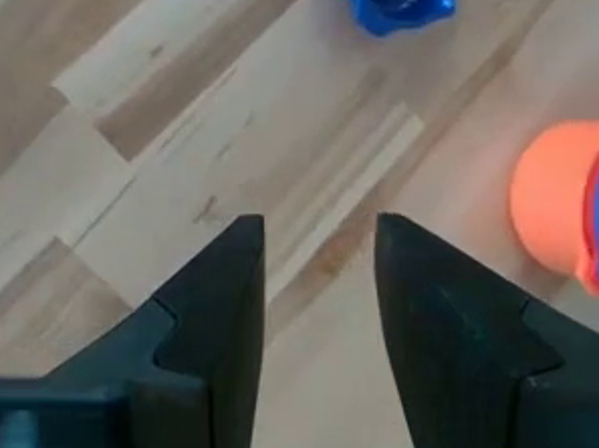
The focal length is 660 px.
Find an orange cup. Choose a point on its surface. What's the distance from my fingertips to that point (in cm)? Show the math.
Where the fingertips would meet: at (329, 247), depth ≈ 11.0 cm
Orange cup: at (553, 168), depth ≈ 30.8 cm
Forward = object depth - fingertip depth = 30.8 - 11.0 = 19.8 cm
Right of the fingertips ≈ 12.5 cm
Down from the fingertips ≈ -0.2 cm
Distance = √(forward² + right² + down²) = √(19.8² + 12.5² + (-0.2)²) = 23.4 cm
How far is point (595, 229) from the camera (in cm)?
28.1
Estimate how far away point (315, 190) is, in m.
0.296
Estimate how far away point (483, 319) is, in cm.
7.0
